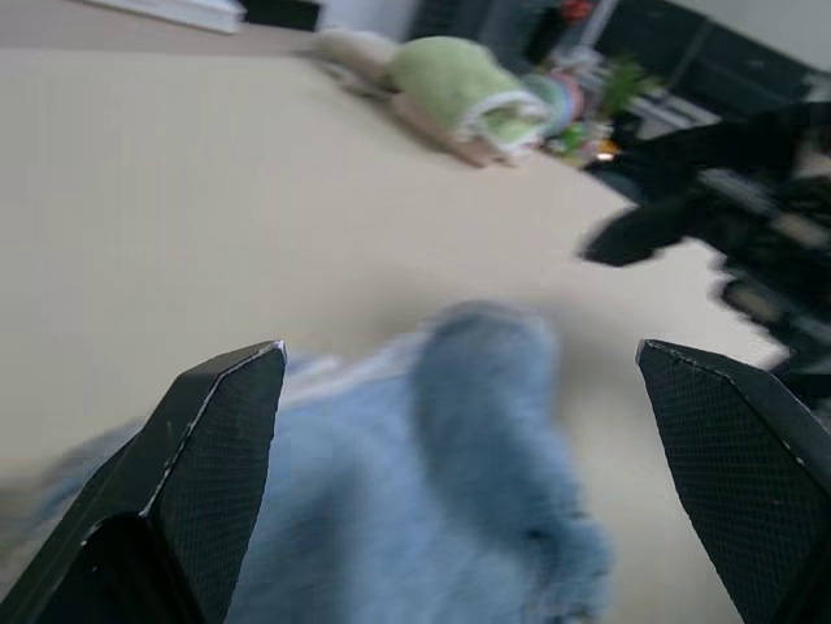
max dimension of the green towel (centimeters): 15.3
distance camera to the green towel (centimeters): 49.2
